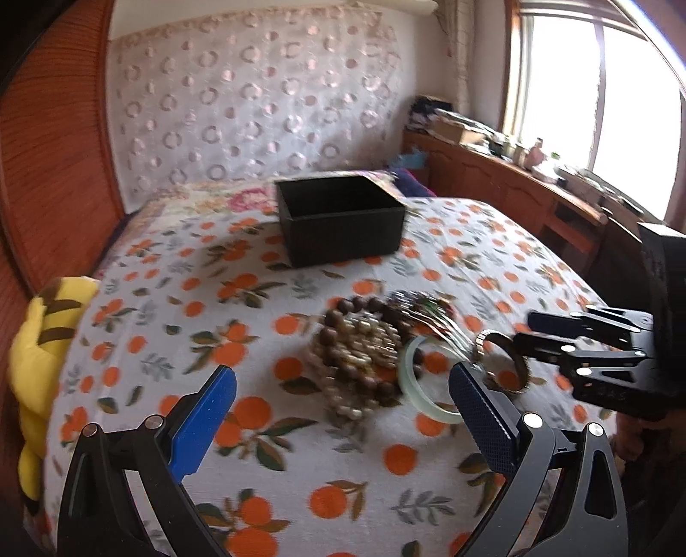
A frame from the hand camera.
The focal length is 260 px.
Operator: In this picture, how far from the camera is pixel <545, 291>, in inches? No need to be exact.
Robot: 10 inches.
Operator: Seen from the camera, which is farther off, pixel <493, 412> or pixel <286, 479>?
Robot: Pixel <286, 479>.
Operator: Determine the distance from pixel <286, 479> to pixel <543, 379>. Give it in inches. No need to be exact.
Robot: 9 inches.
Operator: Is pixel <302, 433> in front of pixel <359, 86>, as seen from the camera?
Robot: Yep.
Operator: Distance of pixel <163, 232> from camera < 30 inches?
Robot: Yep.
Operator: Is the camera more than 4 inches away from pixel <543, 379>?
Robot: Yep.
